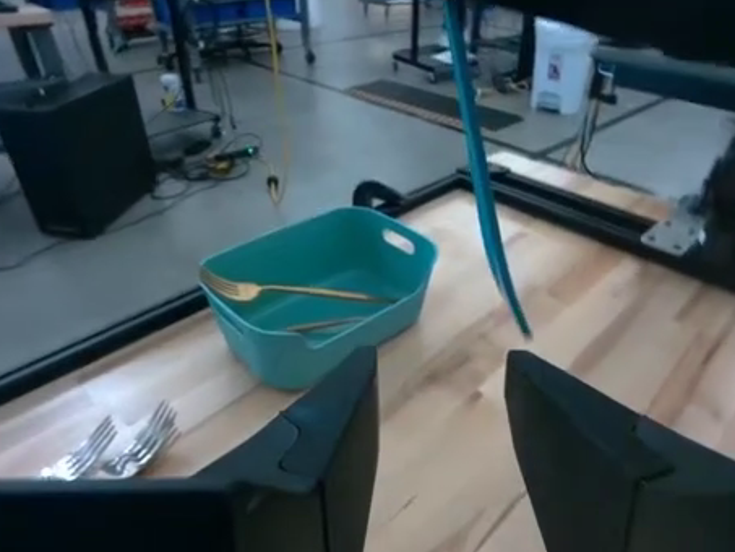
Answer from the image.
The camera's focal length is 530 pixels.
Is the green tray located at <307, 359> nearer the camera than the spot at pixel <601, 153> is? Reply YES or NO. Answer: YES.
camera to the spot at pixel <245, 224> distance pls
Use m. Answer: 2.632 metres.
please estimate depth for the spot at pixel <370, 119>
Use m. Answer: 4.022 metres.
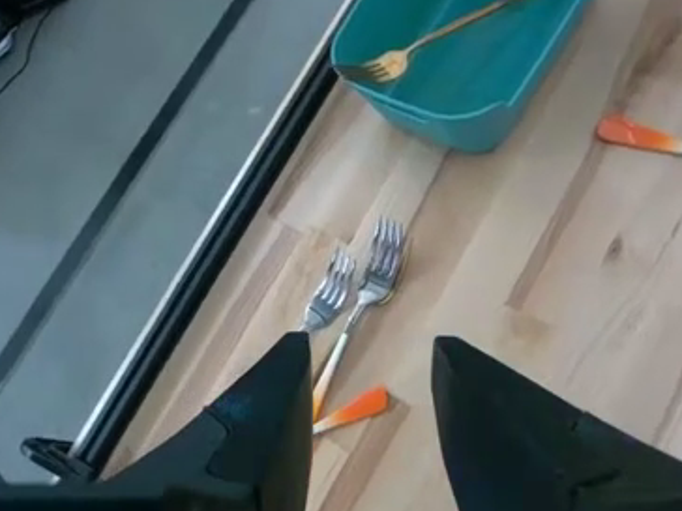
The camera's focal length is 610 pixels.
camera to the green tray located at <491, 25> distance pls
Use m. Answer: 0.515 metres.
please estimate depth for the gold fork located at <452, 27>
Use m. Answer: 0.477 metres.
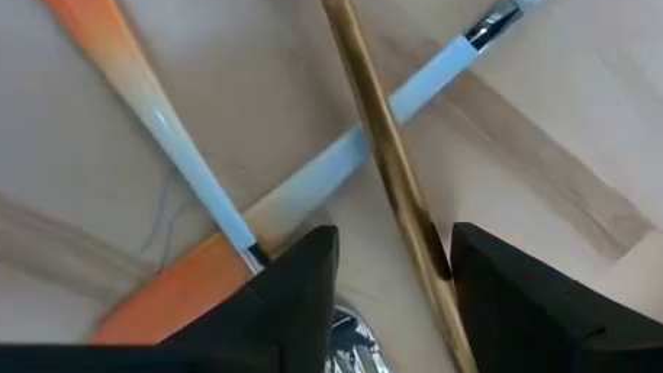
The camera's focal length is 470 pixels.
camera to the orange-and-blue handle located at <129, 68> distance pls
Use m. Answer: 0.083 metres.
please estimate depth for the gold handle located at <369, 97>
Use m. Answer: 0.088 metres.
